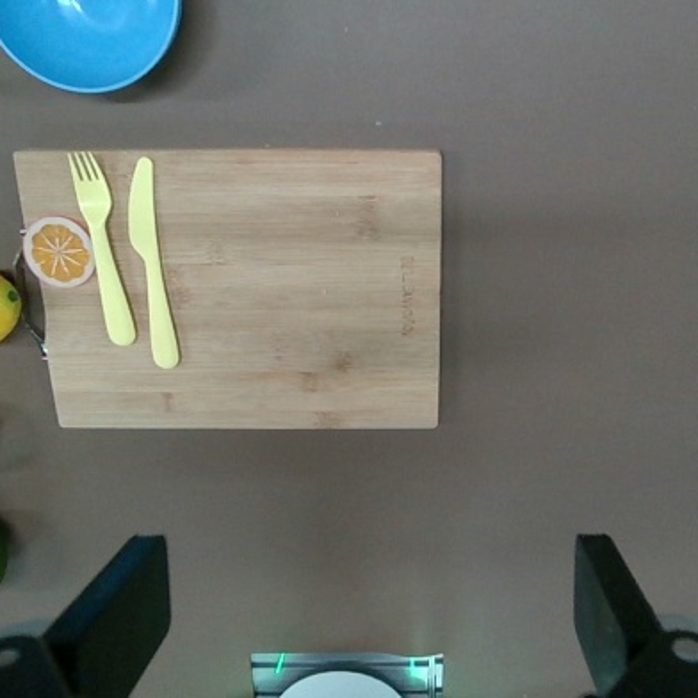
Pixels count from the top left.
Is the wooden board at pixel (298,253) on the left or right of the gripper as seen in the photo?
Should be left.

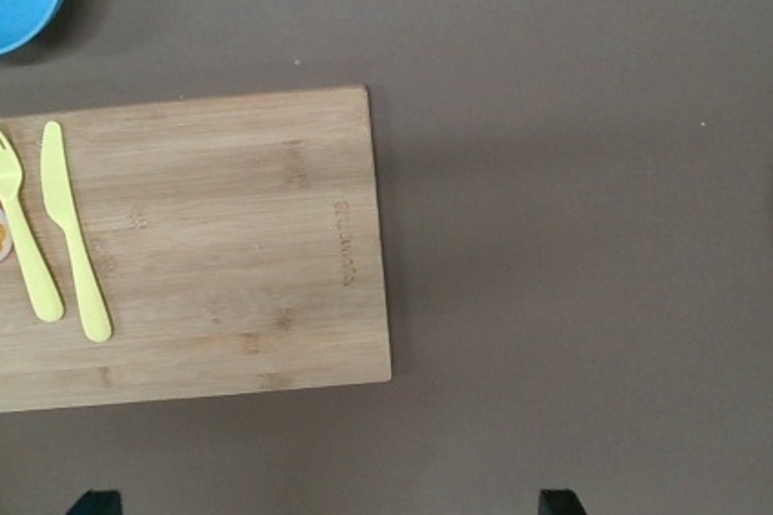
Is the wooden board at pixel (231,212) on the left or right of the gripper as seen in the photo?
Should be left.

